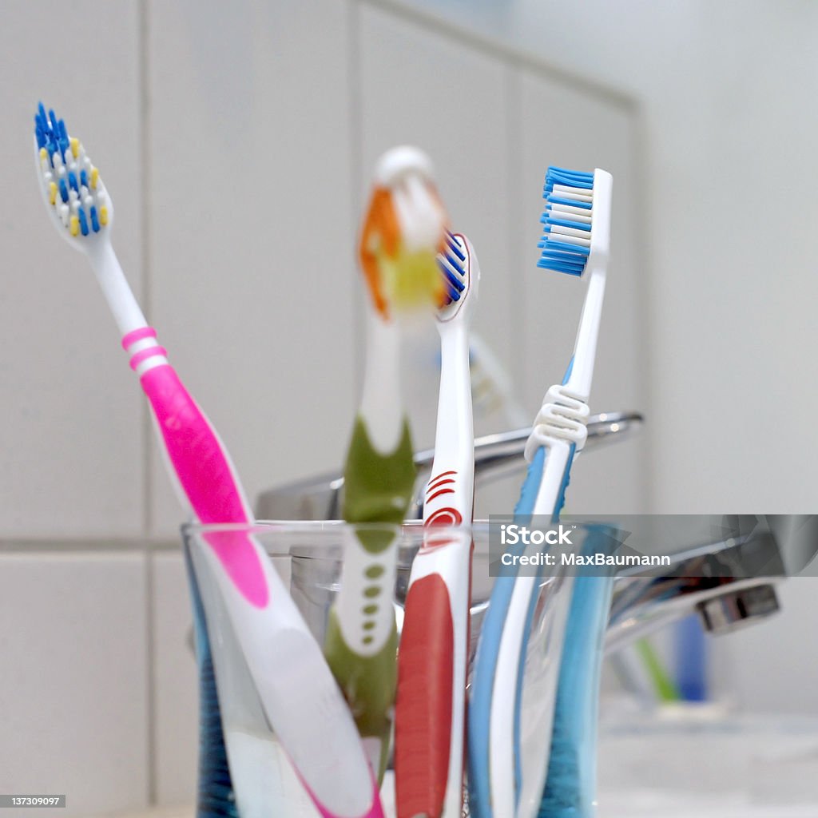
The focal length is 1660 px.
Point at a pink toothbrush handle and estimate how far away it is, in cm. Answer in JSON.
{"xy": [198, 462], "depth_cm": 36.7}
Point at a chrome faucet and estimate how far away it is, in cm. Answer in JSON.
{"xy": [641, 597], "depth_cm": 51.0}
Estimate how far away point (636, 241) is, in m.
0.752
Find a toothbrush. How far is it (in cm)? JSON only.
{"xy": [383, 442], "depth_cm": 33.4}
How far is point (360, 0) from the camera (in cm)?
62.6
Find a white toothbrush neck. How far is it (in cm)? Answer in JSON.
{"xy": [453, 425], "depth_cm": 38.3}
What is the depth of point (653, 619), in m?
0.518
